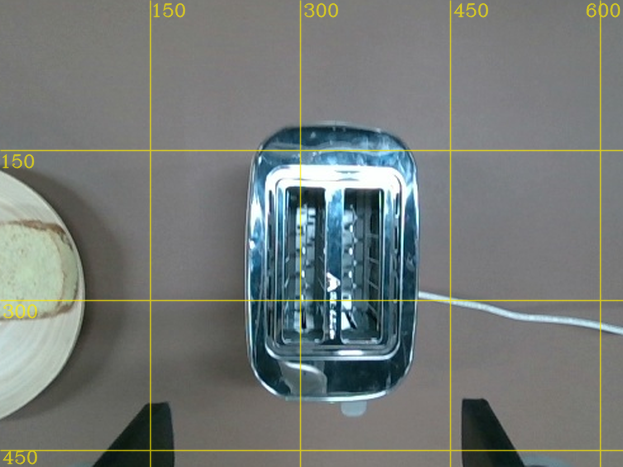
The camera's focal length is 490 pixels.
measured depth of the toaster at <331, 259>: 44 cm
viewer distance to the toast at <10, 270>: 54 cm
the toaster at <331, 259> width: 16 cm
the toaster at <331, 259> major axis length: 24 cm
